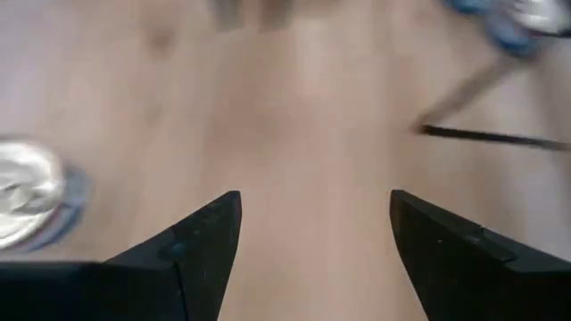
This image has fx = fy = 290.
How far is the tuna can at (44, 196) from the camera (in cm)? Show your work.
Real span ≈ 7.6 cm
Edges: (44, 146), (44, 245)
Apparent span = 245 - 146 = 99 px
Distance from the camera = focal length * real span / apparent span = 290 * 7.6 / 99 = 22.3 cm
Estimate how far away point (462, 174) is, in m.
0.311
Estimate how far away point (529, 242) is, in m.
0.294
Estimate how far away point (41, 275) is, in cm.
3.5
